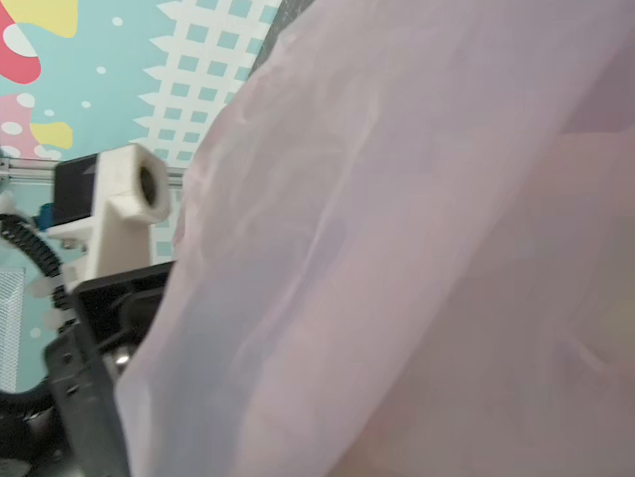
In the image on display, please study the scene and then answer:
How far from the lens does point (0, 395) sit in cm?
15.8

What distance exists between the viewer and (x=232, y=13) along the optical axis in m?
0.628

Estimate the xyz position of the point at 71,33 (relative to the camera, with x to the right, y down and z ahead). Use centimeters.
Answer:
(-35.9, -28.0, 58.8)

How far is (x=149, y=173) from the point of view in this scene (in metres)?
0.203

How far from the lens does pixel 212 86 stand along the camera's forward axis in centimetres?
74.5

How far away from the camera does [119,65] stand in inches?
25.87

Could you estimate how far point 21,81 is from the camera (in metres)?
0.635

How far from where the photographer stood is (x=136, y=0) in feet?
1.867

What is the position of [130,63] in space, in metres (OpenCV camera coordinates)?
(-0.301, -0.264, 0.659)

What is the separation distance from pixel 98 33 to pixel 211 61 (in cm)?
17.8

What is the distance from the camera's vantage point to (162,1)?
0.582 metres

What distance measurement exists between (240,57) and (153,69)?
143 millimetres

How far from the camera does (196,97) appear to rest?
76.0cm

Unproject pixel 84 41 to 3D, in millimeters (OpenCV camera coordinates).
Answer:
(-349, -275, 604)

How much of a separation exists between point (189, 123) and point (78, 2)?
0.945ft
